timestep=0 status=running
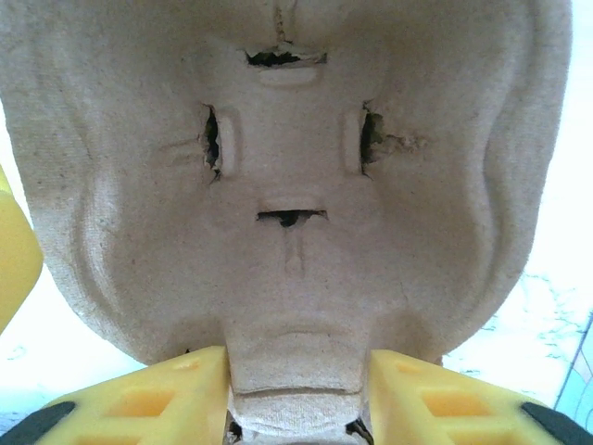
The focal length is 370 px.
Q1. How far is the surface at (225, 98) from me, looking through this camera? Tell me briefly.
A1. 10.8 cm, roughly.

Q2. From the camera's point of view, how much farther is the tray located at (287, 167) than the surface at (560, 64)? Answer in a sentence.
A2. Depth difference is 4.5 cm.

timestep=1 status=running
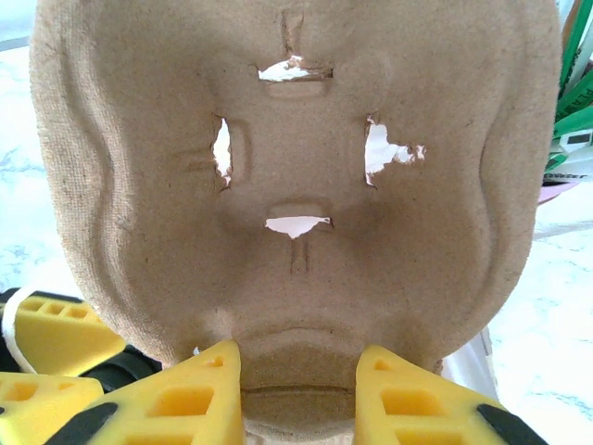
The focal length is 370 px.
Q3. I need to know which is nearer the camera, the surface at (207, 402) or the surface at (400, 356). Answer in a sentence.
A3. The surface at (207, 402) is nearer.

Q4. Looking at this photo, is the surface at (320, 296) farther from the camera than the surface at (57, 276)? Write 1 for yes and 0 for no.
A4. 0

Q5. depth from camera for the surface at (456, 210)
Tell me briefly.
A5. Somewhere near 8.4 cm.

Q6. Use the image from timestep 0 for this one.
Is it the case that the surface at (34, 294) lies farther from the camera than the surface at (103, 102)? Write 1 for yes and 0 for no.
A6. 1

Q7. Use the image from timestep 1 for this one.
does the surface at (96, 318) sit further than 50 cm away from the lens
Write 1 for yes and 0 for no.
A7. 0

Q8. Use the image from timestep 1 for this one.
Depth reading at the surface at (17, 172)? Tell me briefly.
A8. About 54.7 cm.

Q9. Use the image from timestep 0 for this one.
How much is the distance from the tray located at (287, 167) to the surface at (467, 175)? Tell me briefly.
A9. Around 5.4 cm.

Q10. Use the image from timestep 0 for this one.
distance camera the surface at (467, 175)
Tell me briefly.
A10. Approximately 7.8 cm.

